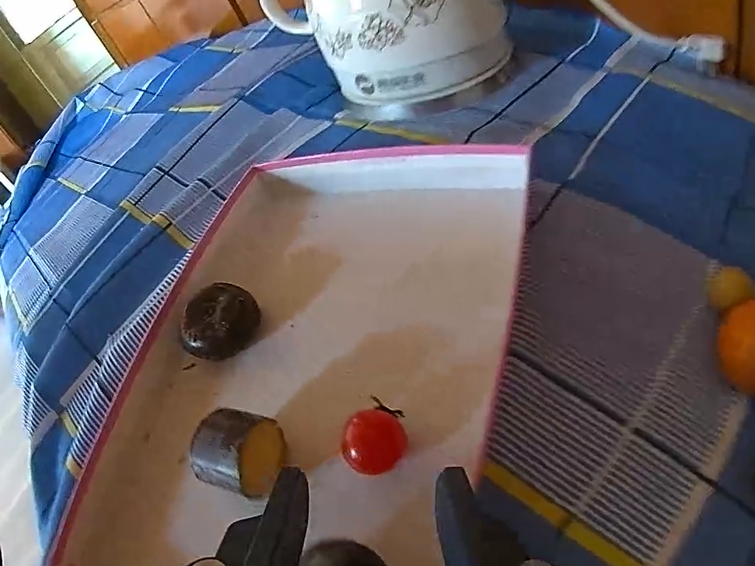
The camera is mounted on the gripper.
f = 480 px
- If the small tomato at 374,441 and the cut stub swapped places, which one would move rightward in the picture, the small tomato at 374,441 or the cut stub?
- The cut stub
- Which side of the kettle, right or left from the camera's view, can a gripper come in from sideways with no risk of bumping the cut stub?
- Right
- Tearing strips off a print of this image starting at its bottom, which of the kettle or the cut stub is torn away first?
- The cut stub
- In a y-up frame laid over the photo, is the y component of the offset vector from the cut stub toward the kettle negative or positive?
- Positive
